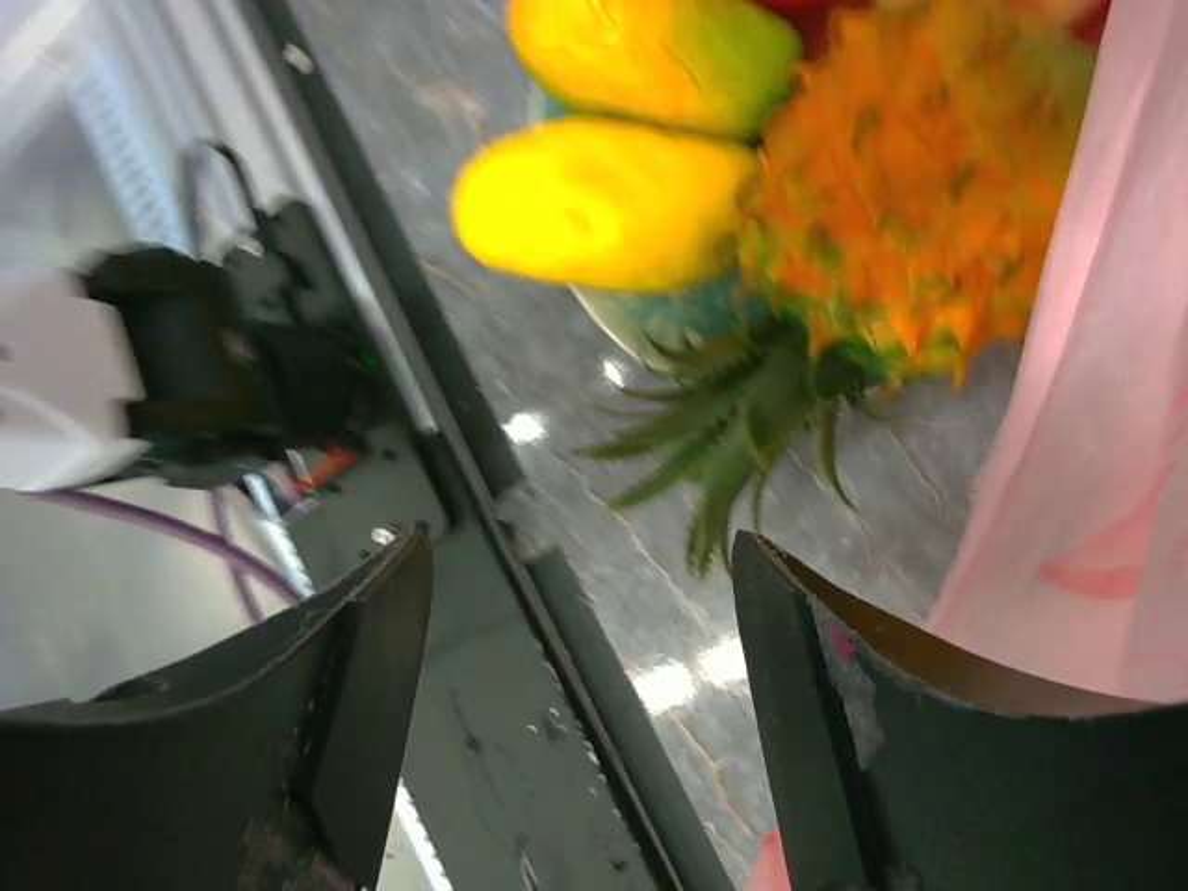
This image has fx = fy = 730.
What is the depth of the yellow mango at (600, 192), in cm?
25.7
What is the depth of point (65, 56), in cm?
43.7
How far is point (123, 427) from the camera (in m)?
0.23
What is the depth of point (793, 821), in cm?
10.7
